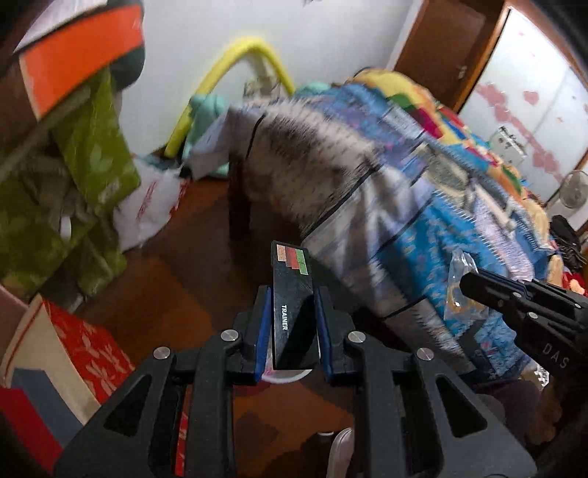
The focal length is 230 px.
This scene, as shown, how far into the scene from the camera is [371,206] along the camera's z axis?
1.107 feet

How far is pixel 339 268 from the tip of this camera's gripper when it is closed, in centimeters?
26.2

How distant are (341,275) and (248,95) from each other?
1.10 metres

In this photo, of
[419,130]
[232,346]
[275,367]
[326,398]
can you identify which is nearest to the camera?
[232,346]

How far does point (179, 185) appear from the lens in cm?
71.8

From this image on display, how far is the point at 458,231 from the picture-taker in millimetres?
333

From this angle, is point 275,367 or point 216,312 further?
point 216,312

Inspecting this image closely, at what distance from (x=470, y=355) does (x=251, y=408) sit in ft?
1.82

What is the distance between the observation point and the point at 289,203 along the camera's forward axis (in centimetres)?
39.9

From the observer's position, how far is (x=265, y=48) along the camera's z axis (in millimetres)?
794

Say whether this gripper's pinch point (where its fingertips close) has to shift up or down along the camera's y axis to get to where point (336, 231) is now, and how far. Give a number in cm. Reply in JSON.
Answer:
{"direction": "up", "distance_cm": 4.4}

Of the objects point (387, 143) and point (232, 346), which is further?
point (387, 143)

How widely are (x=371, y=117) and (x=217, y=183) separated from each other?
65.7cm

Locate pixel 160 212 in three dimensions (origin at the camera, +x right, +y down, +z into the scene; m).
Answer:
(-0.456, -0.083, 0.669)

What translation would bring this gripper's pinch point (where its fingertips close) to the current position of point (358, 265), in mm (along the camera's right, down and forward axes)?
(108, 12, 238)

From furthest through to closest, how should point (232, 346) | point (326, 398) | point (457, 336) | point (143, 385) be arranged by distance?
point (326, 398) → point (457, 336) → point (232, 346) → point (143, 385)

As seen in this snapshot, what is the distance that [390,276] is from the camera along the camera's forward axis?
359mm

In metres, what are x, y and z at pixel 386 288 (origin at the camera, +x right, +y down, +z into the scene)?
(0.161, 0.090, 0.365)

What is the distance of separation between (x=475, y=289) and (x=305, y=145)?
0.984ft

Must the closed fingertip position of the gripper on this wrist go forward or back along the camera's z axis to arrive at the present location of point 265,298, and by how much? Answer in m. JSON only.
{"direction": "back", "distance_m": 0.027}

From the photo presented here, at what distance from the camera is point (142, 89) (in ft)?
1.82

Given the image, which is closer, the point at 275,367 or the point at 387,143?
the point at 275,367

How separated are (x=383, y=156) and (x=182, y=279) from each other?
2.100ft

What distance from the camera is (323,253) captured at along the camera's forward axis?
365mm

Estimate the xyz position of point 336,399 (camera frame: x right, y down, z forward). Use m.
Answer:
(0.126, 0.480, 0.532)

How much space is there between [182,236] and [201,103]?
481mm

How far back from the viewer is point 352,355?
0.07m
